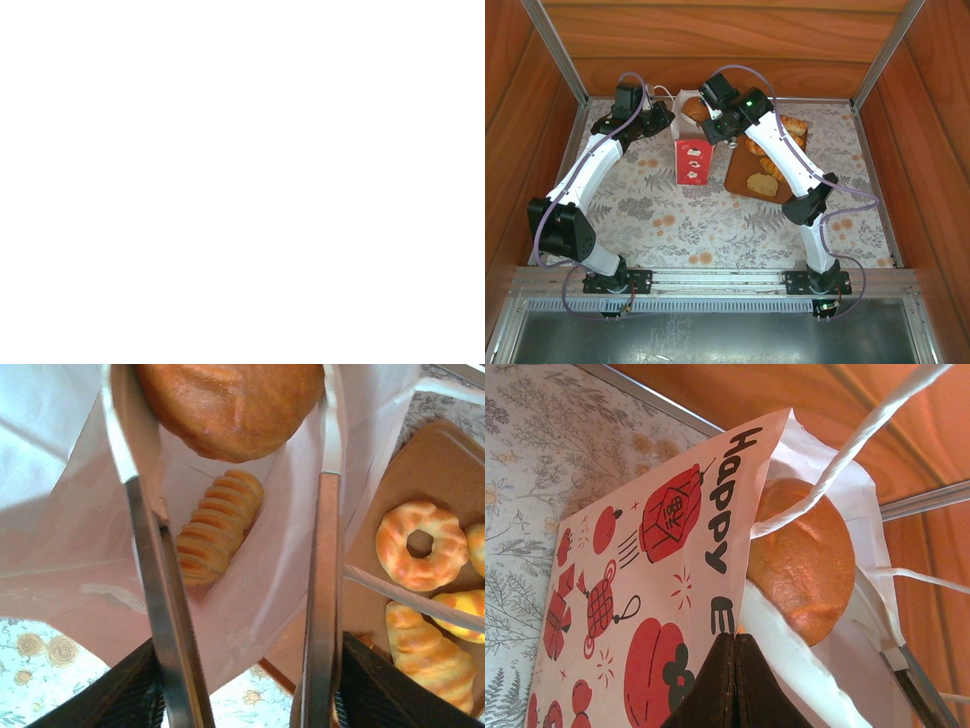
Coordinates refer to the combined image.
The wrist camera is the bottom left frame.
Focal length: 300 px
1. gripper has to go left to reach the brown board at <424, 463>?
No.
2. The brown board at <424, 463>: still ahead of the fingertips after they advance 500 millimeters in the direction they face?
No.
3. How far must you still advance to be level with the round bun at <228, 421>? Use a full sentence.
In the gripper's forward direction, the gap from the tips to the round bun at <228, 421> measures 0.061 meters.
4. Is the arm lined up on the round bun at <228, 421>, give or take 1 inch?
No.
